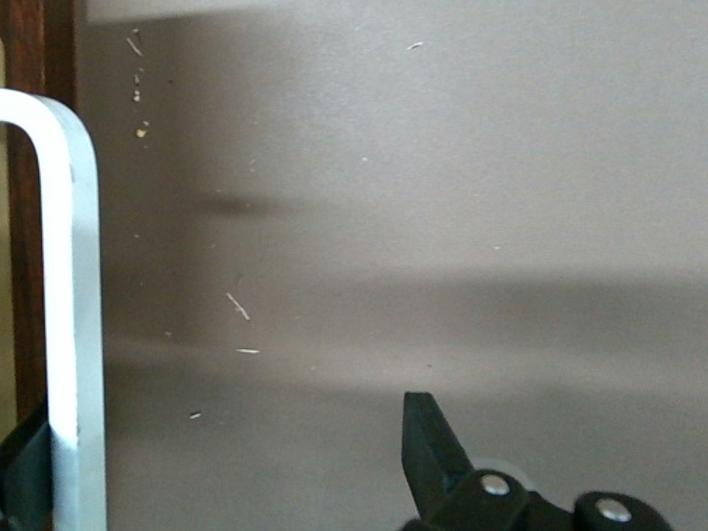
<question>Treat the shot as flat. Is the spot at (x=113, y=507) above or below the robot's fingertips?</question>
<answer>below</answer>
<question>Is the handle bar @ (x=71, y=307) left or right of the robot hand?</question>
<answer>left</answer>
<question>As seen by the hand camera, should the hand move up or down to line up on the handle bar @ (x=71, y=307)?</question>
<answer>up</answer>
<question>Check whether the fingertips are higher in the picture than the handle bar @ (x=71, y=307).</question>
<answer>no</answer>
